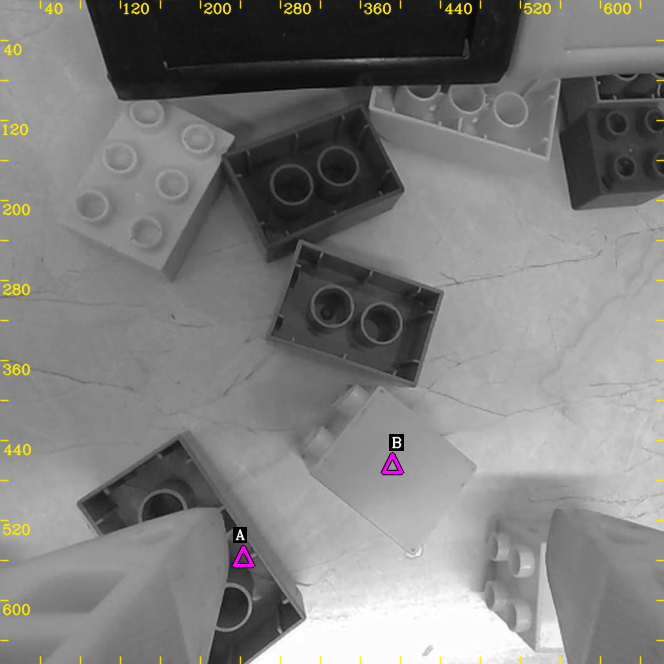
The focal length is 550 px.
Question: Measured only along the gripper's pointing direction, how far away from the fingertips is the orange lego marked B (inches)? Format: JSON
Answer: {"value_in": 2.1}

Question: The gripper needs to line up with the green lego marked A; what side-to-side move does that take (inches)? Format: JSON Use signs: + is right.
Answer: {"right_in": -1.6}

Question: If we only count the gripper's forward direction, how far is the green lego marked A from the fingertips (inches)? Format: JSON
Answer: {"value_in": 1.7}

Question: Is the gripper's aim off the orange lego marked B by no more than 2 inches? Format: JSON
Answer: {"value": true}

